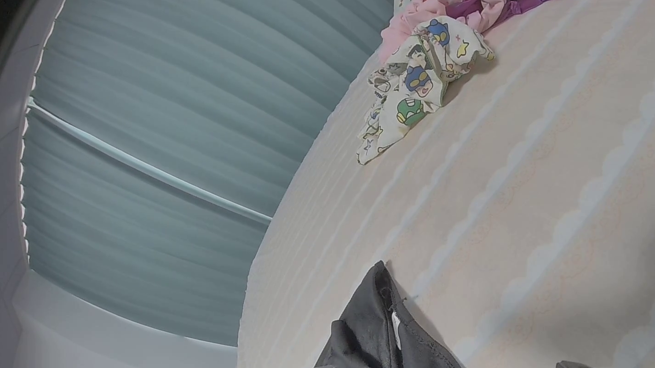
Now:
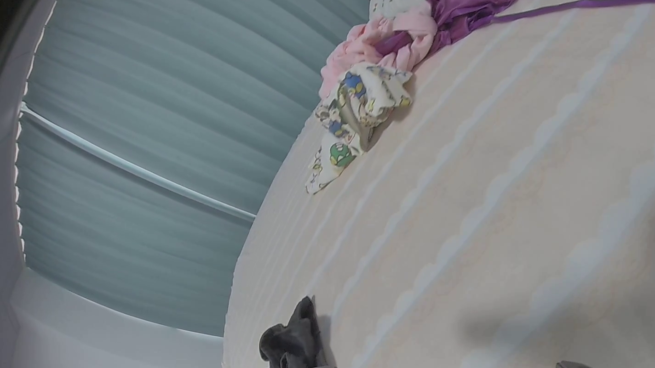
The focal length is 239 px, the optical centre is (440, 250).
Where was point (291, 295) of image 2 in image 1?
[345, 272]
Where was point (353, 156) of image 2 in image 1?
[425, 113]
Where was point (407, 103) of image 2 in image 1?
[492, 56]
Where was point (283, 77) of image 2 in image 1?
[302, 75]
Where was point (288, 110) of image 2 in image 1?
[307, 109]
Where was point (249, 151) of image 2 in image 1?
[267, 151]
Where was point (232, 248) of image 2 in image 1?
[246, 253]
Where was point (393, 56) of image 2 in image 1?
[464, 19]
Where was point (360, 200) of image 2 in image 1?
[452, 145]
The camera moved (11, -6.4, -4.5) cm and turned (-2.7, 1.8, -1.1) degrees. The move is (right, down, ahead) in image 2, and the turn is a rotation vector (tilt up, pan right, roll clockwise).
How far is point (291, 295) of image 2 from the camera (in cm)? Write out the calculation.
In image 1: (345, 272)
Lens distortion: too large to triangulate
Depth by eye ≈ 36.5 cm
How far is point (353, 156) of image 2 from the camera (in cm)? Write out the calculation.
In image 1: (425, 113)
Lens distortion: too large to triangulate
Depth by eye ≈ 35.3 cm
